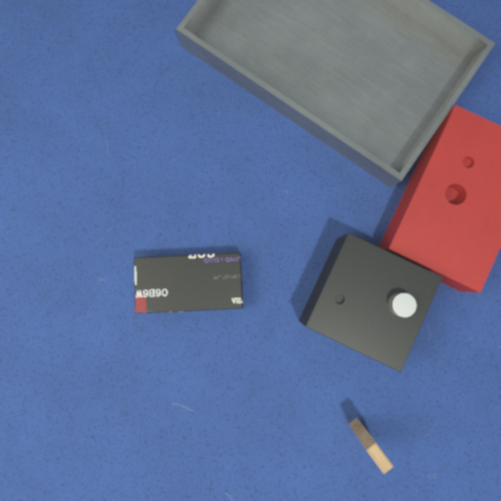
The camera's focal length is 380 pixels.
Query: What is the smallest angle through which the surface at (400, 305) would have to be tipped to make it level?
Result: Approximately 0 deg.
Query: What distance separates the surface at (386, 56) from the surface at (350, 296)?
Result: Approximately 9 inches.
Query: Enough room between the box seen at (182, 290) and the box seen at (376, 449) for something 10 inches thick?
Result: No.
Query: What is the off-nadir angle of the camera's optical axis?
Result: Approximately 4 deg.
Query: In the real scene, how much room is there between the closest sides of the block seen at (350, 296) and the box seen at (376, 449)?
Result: Approximately 2 inches.
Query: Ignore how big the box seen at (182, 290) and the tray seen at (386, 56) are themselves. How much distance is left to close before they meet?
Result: Approximately 5 inches.
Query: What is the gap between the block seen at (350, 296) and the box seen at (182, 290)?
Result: Approximately 2 inches.
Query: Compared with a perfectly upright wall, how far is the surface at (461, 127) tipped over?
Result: Approximately 90 deg.
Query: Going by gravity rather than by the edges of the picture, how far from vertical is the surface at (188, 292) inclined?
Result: Approximately 90 deg.
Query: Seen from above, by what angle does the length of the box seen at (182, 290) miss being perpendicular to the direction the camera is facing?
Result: Approximately 3 deg.
